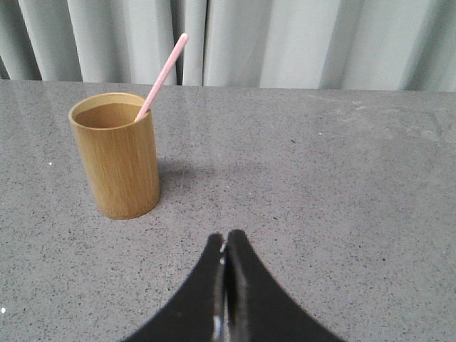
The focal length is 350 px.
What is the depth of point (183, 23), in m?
0.651
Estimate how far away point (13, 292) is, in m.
0.343
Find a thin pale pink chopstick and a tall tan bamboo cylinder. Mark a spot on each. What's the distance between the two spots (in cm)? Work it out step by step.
Thin pale pink chopstick: pixel (181, 43), depth: about 32.5 cm
Tall tan bamboo cylinder: pixel (116, 146), depth: about 35.3 cm
Difference across the image: about 11.6 cm
Depth difference = 35.3 - 32.5 = 2.8 cm
Straight-line distance = sqrt(difference across the image^2 + depth difference^2) = sqrt(11.6^2 + 2.8^2) = 11.9 cm
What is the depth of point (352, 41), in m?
0.687
